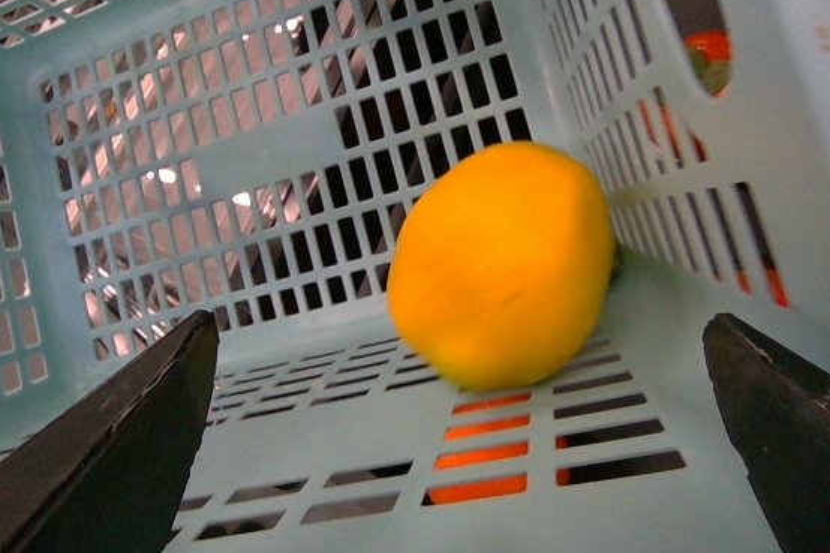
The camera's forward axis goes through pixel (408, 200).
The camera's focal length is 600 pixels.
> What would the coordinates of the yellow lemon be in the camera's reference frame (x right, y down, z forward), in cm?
(2.9, 1.8, 17.9)
